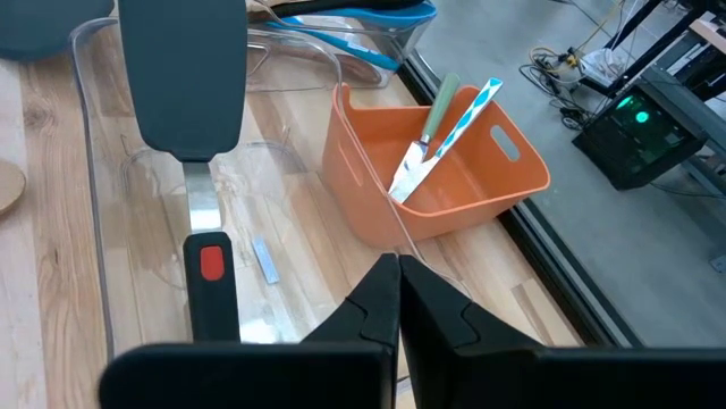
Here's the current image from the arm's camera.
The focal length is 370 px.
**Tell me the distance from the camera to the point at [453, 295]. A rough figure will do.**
about 8 centimetres

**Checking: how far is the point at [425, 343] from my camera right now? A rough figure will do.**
about 7 centimetres

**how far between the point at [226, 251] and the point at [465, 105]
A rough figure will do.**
about 30 centimetres

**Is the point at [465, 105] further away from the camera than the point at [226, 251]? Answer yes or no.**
yes

